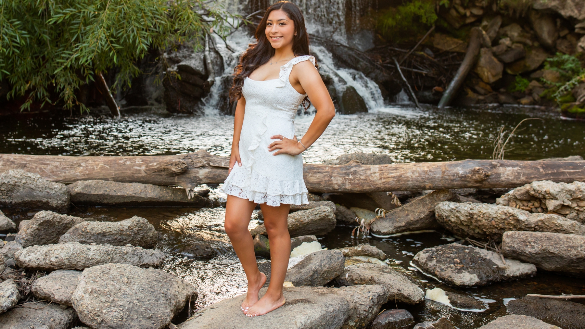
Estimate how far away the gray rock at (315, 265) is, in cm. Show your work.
Opposite edges: (292, 284), (342, 253)
True span ≈ 39.1 cm
Span in the image = √((342 - 292)² + (284 - 253)²) = 59 px
Focal length ≈ 570 px
Distance from the camera = focal length · true span / span in the image = 570 · 39.1 / 59 = 377.7 cm
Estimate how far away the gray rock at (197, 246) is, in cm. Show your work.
Opposite edges: (179, 245), (216, 254)
True span ≈ 30.5 cm
Span in the image = √((216 - 179)² + (254 - 245)²) = 38 px
Distance from the camera = focal length · true span / span in the image = 570 · 30.5 / 38 = 457.5 cm
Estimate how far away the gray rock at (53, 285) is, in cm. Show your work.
Opposite edges: (31, 286), (77, 285)
True span ≈ 26.8 cm
Span in the image = √((77 - 31)² + (286 - 285)²) = 46 px
Distance from the camera = focal length · true span / span in the image = 570 · 26.8 / 46 = 332.1 cm
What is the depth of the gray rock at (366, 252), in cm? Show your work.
Opposite edges: (339, 250), (386, 254)
True span ≈ 36.6 cm
Span in the image = √((386 - 339)² + (254 - 250)²) = 47 px
Distance from the camera = focal length · true span / span in the image = 570 · 36.6 / 47 = 443.9 cm
